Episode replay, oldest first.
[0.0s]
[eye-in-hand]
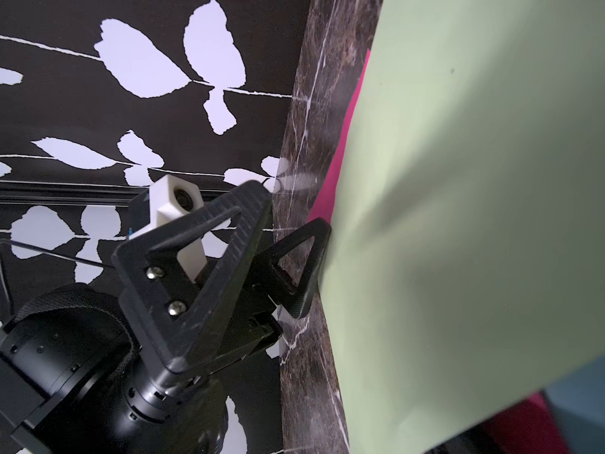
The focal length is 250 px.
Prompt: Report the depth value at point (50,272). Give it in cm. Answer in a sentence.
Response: Point (50,272) is at a depth of 53.2 centimeters.

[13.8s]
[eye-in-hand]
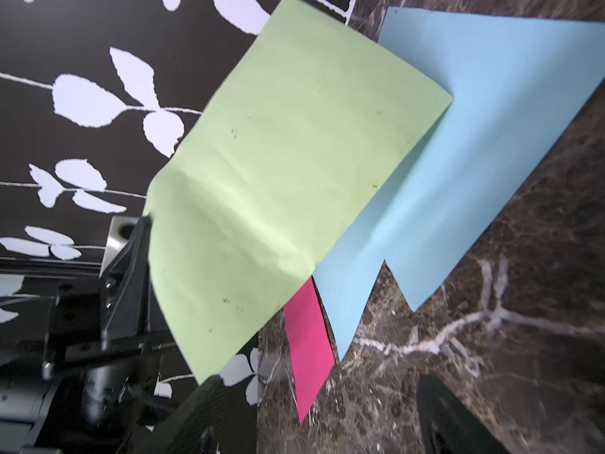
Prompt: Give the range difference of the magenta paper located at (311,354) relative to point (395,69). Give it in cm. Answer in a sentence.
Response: How much farther the magenta paper located at (311,354) is than point (395,69) from the camera: 17.6 centimeters.

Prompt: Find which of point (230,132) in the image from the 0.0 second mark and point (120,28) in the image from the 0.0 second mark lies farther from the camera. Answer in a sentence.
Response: Of point (230,132) in the image from the 0.0 second mark and point (120,28) in the image from the 0.0 second mark, the more distant from the viewpoint is point (230,132) in the image from the 0.0 second mark.

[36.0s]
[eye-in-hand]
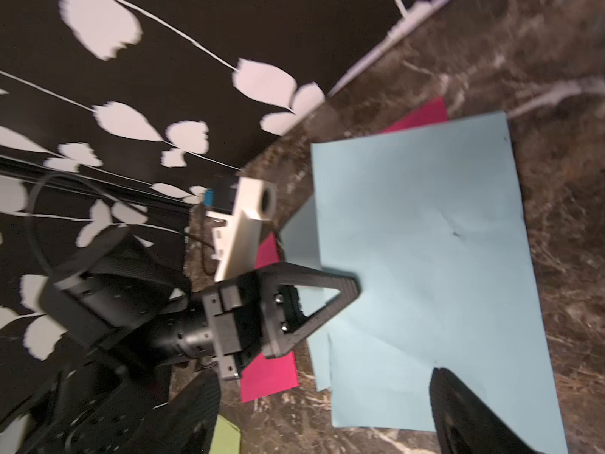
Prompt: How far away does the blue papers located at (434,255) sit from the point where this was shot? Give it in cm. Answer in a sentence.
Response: The camera sees the blue papers located at (434,255) at a depth of 19.0 centimeters.

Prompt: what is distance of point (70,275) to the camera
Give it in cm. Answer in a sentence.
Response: Point (70,275) is at a depth of 17.4 centimeters.

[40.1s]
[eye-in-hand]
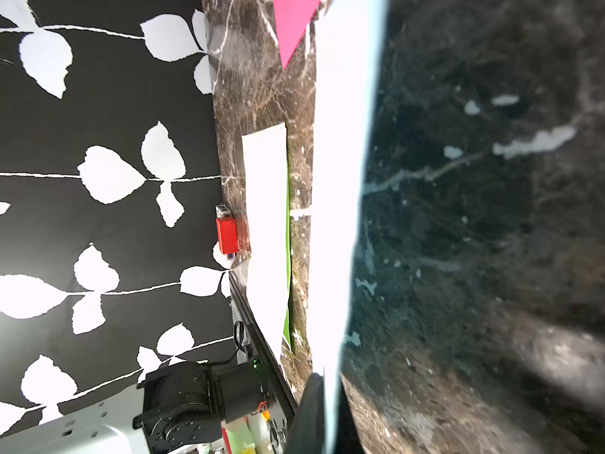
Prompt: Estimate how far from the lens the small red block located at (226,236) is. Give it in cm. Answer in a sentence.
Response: The camera sees the small red block located at (226,236) at a depth of 46.1 centimeters.

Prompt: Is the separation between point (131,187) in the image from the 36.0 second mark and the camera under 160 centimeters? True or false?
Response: true

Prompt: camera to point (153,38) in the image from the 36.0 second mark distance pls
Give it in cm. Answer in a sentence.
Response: Point (153,38) in the image from the 36.0 second mark is at a depth of 33.2 centimeters.

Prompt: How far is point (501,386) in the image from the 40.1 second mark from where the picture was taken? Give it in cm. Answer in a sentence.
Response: The estimated depth of point (501,386) in the image from the 40.1 second mark from the camera is 7.7 centimeters.

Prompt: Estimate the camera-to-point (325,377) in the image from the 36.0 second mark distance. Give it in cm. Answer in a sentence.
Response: Seen from the camera, point (325,377) in the image from the 36.0 second mark lies at a depth of 28.0 centimeters.

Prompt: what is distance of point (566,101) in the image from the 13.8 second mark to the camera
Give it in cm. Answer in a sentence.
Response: Measured from the camera, point (566,101) in the image from the 13.8 second mark is 9.6 centimeters away.

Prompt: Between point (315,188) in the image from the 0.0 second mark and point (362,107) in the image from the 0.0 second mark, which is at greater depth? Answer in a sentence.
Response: Measured from the camera, the farther of point (315,188) in the image from the 0.0 second mark and point (362,107) in the image from the 0.0 second mark is point (315,188) in the image from the 0.0 second mark.

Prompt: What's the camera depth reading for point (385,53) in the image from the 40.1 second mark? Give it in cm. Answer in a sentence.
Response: Along the camera's viewing axis, point (385,53) in the image from the 40.1 second mark is 10.5 centimeters out.

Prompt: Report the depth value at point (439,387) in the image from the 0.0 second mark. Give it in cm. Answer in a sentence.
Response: The range from the camera to point (439,387) in the image from the 0.0 second mark is 8.8 centimeters.

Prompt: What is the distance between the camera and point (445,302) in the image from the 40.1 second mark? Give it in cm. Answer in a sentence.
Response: In camera coordinates, point (445,302) in the image from the 40.1 second mark has a depth of 9.2 centimeters.

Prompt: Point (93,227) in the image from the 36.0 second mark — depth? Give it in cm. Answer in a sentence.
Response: The depth of point (93,227) in the image from the 36.0 second mark is 68.1 centimeters.

